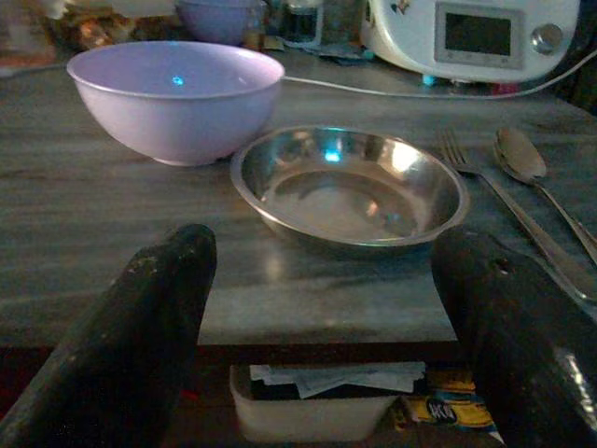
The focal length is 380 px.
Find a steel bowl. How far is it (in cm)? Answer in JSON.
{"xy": [350, 191], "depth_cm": 25.9}
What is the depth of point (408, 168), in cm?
26.1
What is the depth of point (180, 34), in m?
0.531
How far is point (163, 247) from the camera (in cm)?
8.0
